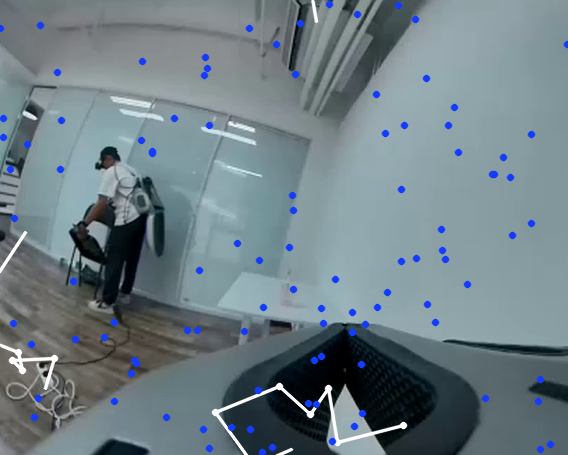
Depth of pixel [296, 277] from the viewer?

The camera is 8.3 feet from pixel [296, 277].

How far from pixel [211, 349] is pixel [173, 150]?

Approximately 7.4 feet.

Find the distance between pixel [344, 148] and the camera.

The camera is 6.6 feet from pixel [344, 148].

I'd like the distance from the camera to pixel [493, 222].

Roughly 1.1 feet from the viewpoint.

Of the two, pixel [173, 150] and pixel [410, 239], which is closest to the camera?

The nearer one is pixel [410, 239].

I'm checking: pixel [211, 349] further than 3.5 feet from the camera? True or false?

true

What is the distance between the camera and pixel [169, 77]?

It's roughly 8.3 feet from the lens.

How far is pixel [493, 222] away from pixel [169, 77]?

About 12.1 feet.

